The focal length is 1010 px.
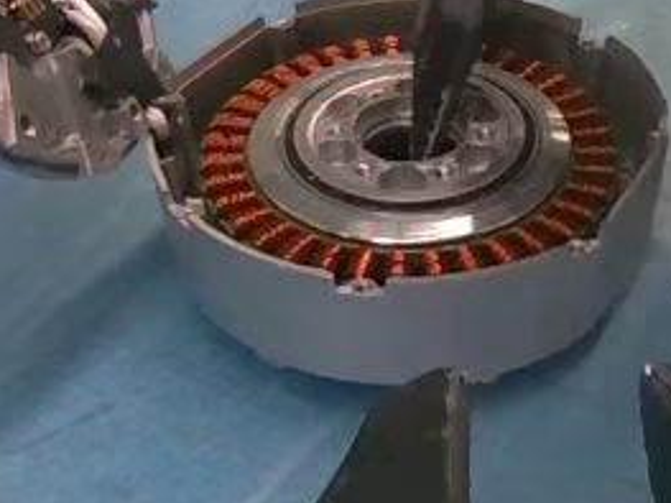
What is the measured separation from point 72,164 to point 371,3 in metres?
0.08

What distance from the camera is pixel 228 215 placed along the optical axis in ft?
0.57

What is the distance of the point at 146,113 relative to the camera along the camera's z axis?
0.583 feet

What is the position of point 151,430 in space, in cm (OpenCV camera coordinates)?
(-3.0, 3.0, 17.1)

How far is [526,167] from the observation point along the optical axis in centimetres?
17.7

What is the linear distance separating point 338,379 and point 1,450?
0.184ft

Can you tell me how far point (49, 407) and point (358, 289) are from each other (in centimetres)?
5.9

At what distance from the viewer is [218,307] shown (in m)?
0.17

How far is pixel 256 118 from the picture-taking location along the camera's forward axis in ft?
0.63

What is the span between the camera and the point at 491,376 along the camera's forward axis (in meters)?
0.17

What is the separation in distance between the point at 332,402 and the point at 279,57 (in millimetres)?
76

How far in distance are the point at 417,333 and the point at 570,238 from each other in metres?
0.03

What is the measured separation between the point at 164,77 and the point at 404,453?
0.12 metres

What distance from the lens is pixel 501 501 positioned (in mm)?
153

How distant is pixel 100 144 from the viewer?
168 millimetres

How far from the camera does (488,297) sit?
0.16 metres

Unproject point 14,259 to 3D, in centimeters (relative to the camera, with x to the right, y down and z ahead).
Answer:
(-6.3, 0.2, 20.6)

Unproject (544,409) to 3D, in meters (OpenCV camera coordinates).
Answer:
(0.036, 0.027, 0.166)
